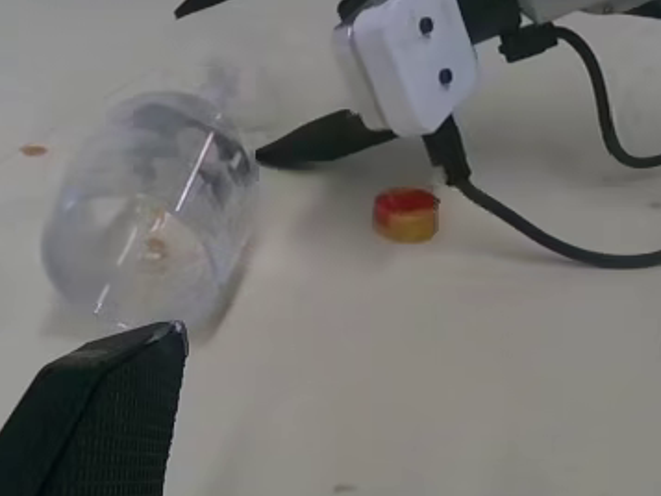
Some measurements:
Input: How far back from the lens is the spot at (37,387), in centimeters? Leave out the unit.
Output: 7.6
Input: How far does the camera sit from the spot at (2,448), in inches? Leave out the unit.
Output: 2.6
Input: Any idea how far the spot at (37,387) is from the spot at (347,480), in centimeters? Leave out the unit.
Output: 14.6
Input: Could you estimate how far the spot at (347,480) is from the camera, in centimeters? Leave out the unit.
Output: 20.8
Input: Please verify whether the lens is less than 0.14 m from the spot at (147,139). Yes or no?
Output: no
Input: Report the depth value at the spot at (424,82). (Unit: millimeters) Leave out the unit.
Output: 256
